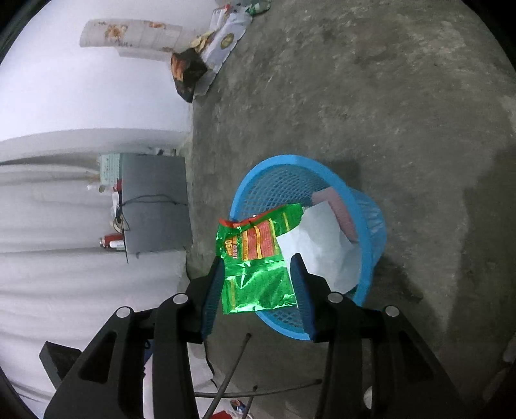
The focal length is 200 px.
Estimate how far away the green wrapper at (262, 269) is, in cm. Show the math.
True span ≈ 14.7 cm
Opposite edges: (257, 216), (267, 309)
Span in pixels = sqrt((267 - 257)^2 + (309 - 216)^2) = 94 px
Distance = focal length * true span / span in pixels = 200 * 14.7 / 94 = 31.3 cm
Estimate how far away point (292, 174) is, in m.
0.278
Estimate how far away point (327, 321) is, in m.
0.069
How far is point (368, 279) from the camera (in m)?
0.158
